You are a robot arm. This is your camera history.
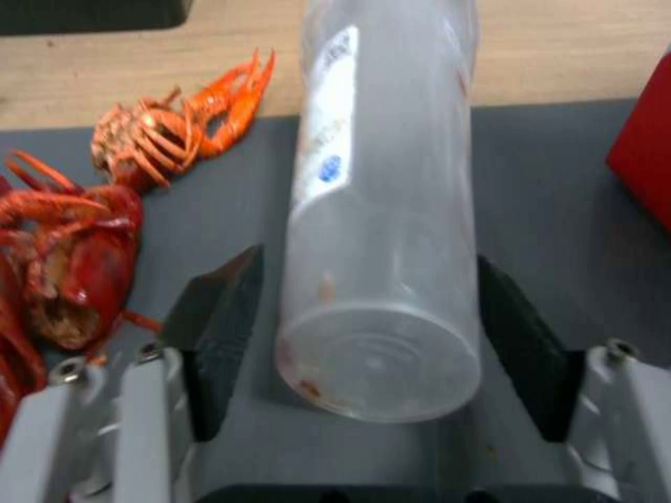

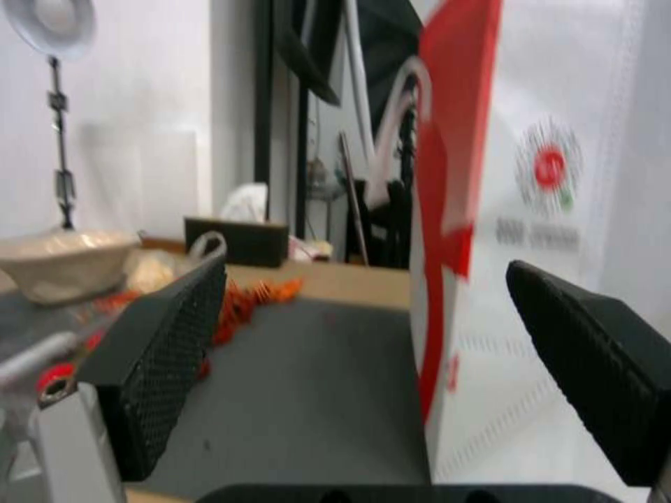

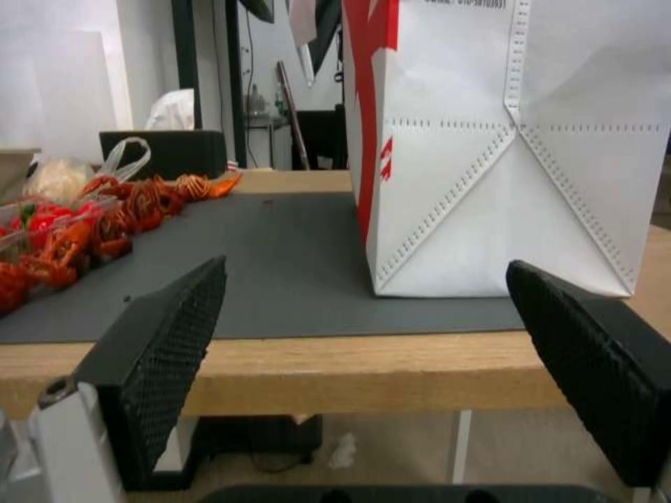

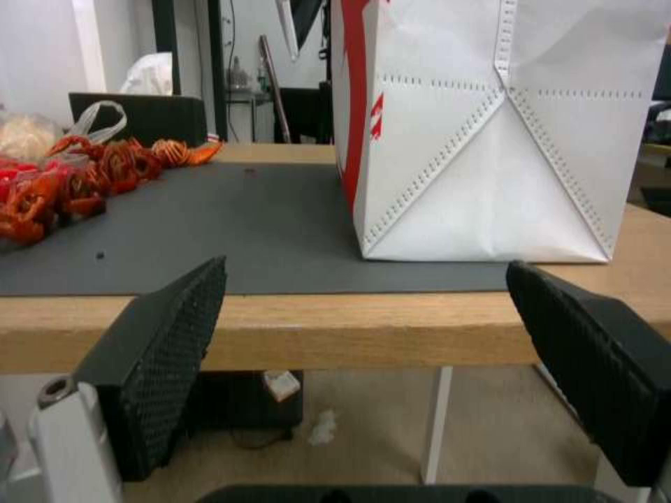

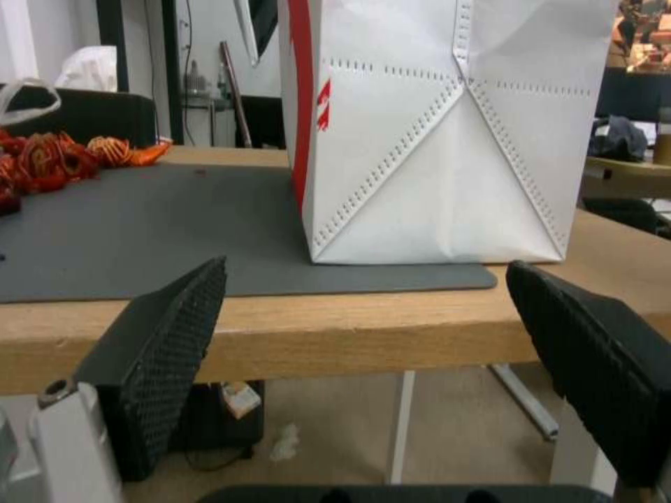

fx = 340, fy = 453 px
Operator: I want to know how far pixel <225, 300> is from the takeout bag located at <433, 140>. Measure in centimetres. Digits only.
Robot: 14.9
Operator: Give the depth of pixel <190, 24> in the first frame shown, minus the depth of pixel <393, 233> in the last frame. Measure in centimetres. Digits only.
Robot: 9.4
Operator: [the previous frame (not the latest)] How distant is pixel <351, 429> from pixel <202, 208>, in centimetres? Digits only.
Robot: 103.3
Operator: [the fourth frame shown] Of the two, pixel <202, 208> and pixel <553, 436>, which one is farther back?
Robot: pixel <553, 436>
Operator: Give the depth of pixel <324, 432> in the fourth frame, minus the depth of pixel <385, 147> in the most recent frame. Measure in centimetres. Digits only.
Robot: 99.0
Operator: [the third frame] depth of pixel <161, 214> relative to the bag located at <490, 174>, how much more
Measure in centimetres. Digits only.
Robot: 22.2
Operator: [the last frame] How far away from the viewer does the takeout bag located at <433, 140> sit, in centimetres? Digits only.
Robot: 22.1
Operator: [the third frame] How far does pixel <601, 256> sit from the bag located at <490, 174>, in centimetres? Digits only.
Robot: 9.7
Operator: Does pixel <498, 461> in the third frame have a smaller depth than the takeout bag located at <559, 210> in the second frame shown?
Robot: No
